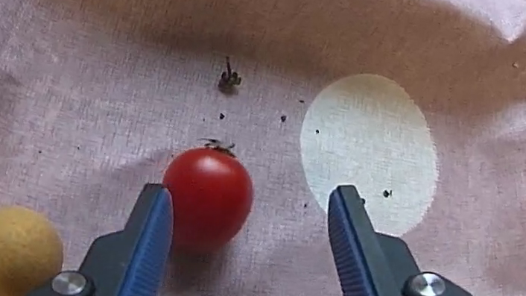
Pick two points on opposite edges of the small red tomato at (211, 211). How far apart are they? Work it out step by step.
Real size ≈ 3.1 cm
Opposite edges: (201, 146), (218, 249)
Size in the image = √((218 - 201)² + (249 - 146)²) = 104 px
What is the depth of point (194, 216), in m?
0.123
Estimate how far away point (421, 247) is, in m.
0.166
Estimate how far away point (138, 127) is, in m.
0.148
